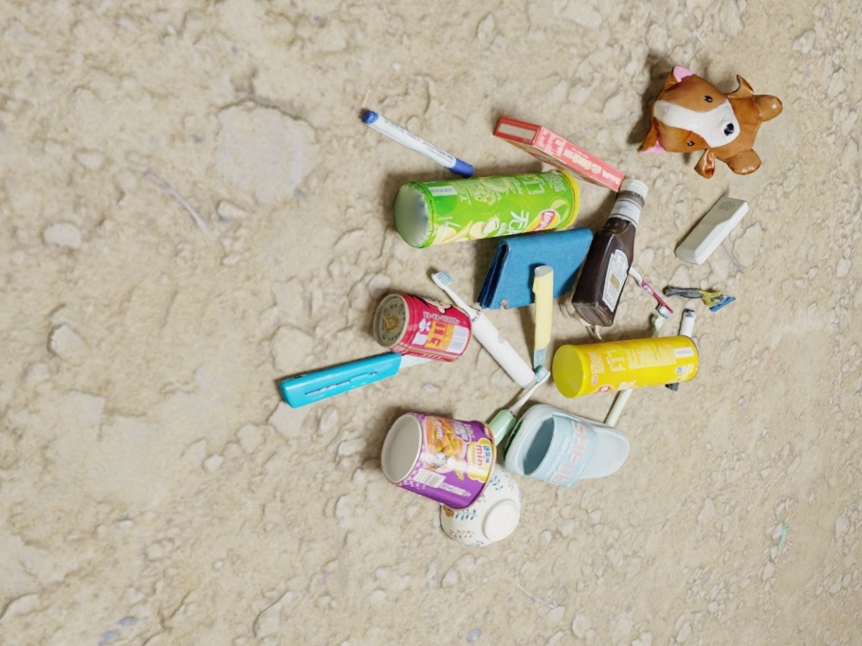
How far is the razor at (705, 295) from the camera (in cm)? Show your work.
Opposite edges: (662, 288), (734, 300)
True span across the line of sight ≈ 11.0 cm
Span in pixels = √((734 − 662)² + (300 − 288)²) = 73 px
Focal length ≈ 870 px
Depth = focal length × true span ÷ span in pixels = 870 × 11.0 ÷ 73 = 131.1 cm
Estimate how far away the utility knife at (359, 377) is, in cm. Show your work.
Opposite edges: (289, 405), (429, 359)
True span across the line of sight ≈ 16.4 cm
Span in pixels = √((429 − 289)² + (405 − 359)²) = 147 px
Depth = focal length × true span ÷ span in pixels = 870 × 16.4 ÷ 147 = 97.1 cm
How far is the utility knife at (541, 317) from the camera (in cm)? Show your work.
Opposite edges: (543, 265), (543, 367)
True span across the line of sight ≈ 12.7 cm
Span in pixels = 367 − 265 = 102 px
Depth = focal length × true span ÷ span in pixels = 870 × 12.7 ÷ 102 = 108.3 cm
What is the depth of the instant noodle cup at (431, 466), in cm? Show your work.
Opposite edges: (380, 459), (495, 459)
True span across the line of sight ≈ 13.4 cm
Span in pixels = 495 − 380 = 115 px
Depth = focal length × true span ÷ span in pixels = 870 × 13.4 ÷ 115 = 101.4 cm
